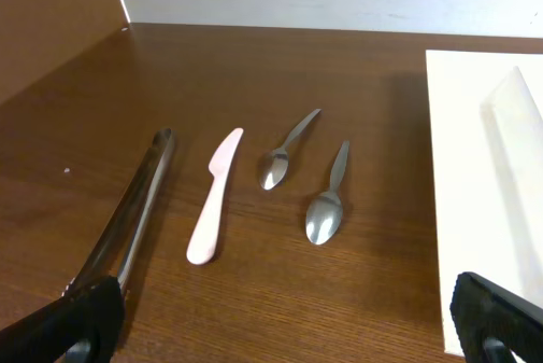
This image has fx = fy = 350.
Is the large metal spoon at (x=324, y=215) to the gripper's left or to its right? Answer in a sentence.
To center on the large metal spoon at (x=324, y=215), the arm must translate right.
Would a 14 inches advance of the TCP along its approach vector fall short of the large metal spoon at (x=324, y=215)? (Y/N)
N
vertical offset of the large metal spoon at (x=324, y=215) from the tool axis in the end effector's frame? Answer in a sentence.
In gripper coordinates, the vertical correction needed to align with the large metal spoon at (x=324, y=215) is 3.2 inches down.
